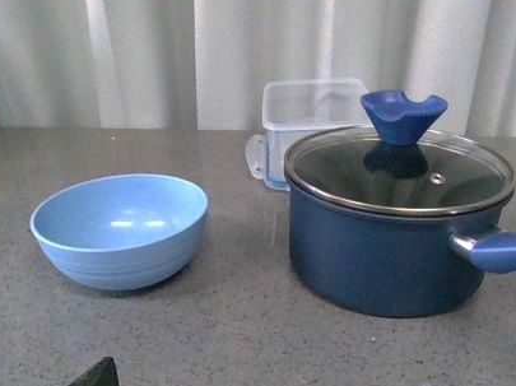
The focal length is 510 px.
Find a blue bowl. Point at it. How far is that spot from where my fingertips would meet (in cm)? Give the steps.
Where the fingertips would meet: pixel (314, 372), depth ≈ 10.0 cm
Blue bowl: pixel (116, 232), depth ≈ 44.8 cm
Forward = object depth - fingertip depth = 44.8 - 10.0 = 34.8 cm
Right of the fingertips ≈ -14.7 cm
Down from the fingertips ≈ -4.5 cm
Total distance = sqrt(forward^2 + right^2 + down^2) = sqrt(34.8^2 + (-14.7)^2 + (-4.5)^2) = 38.0 cm
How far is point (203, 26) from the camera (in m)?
0.68
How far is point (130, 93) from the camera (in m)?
0.73
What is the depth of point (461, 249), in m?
0.32
